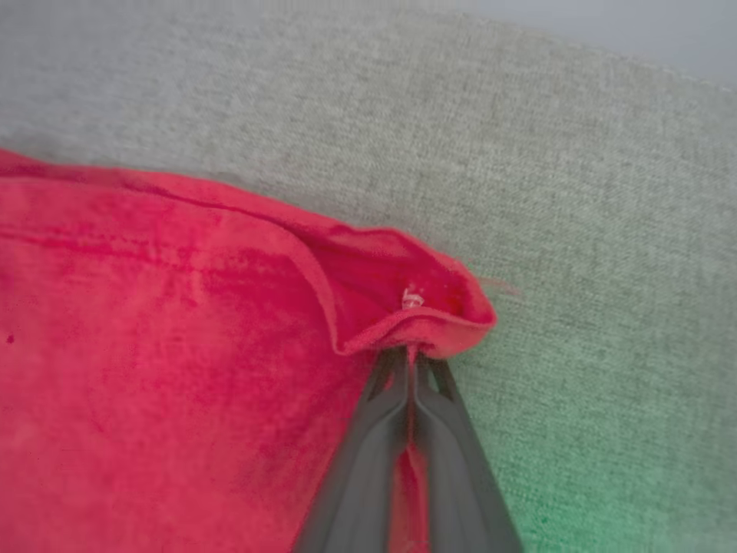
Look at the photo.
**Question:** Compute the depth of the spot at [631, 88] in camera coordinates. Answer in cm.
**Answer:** 10.9

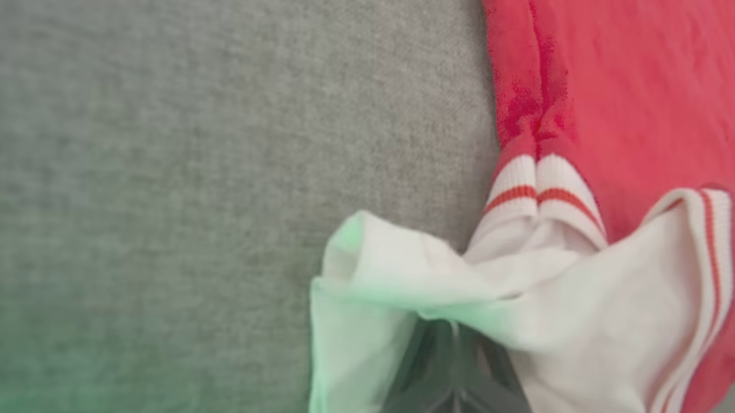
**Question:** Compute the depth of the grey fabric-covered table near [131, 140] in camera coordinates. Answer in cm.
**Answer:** 8.7

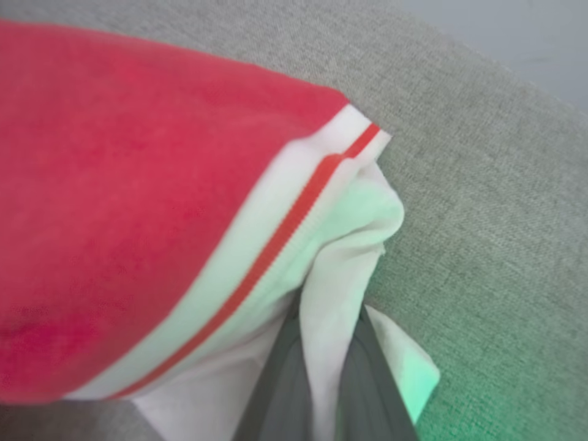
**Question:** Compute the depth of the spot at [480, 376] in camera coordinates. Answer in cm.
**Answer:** 9.6

